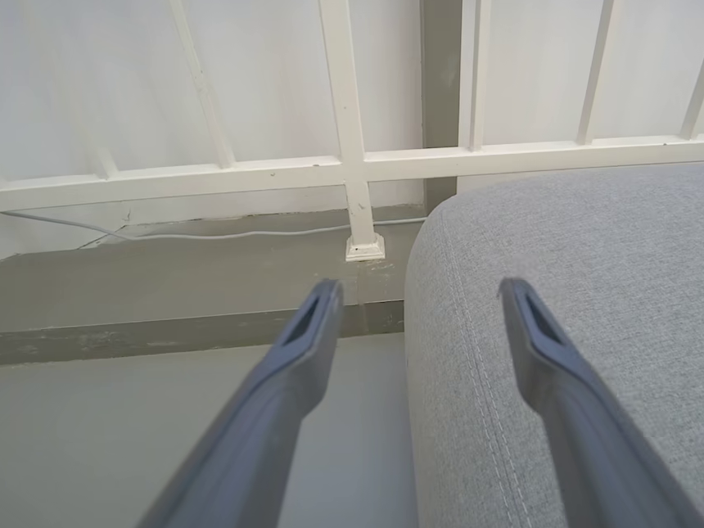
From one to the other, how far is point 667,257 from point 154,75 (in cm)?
91.0

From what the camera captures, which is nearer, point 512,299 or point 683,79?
point 512,299

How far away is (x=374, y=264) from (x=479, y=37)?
1.296 ft

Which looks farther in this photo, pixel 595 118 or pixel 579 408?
pixel 595 118

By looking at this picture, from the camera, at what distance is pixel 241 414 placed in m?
0.07

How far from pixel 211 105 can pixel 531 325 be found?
0.63 m

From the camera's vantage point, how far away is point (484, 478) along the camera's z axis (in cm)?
18.7

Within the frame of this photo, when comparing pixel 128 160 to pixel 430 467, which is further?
pixel 128 160

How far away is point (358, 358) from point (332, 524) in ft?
0.78

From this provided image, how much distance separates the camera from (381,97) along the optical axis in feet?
2.73

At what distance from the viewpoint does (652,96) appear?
30.20 inches

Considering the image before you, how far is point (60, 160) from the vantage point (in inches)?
35.67

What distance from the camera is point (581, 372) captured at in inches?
2.87

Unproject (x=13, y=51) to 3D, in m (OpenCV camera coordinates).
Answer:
(-0.622, -0.391, 0.786)

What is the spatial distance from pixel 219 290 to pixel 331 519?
40.8 centimetres

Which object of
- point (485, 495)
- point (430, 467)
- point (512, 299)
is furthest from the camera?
point (430, 467)

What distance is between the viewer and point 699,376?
16.4cm

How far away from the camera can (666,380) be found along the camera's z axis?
16.9cm

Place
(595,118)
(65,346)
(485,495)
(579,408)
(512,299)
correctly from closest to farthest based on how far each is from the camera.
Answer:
(579,408) < (512,299) < (485,495) < (595,118) < (65,346)

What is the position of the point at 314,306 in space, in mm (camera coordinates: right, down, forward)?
(-9, 10, 99)

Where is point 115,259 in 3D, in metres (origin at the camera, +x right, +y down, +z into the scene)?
(-0.460, -0.010, 0.845)

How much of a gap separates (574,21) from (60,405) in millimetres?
1096

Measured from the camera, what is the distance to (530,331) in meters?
0.09
